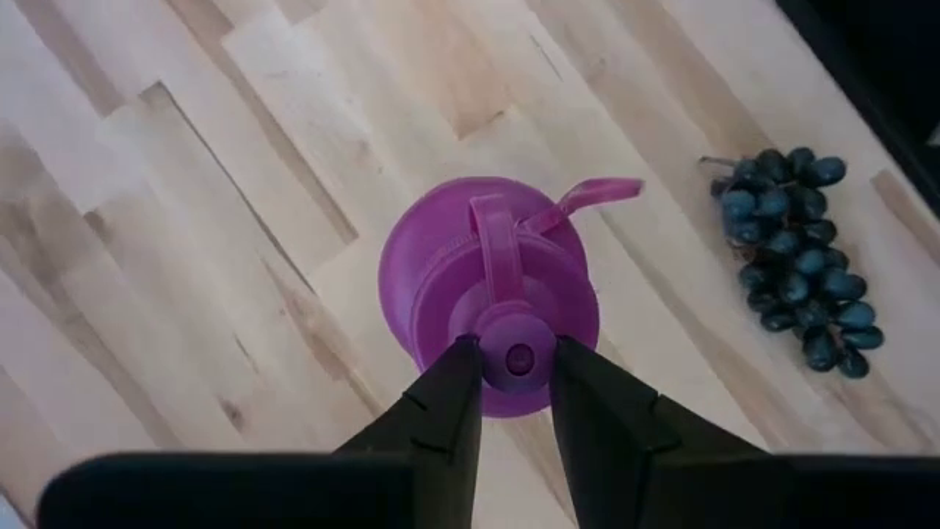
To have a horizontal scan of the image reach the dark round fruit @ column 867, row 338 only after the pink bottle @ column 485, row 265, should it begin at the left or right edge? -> Left.
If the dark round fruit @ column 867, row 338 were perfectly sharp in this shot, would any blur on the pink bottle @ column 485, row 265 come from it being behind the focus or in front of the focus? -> In front of the focus.
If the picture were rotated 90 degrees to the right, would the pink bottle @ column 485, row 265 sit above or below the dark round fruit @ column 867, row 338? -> Above.
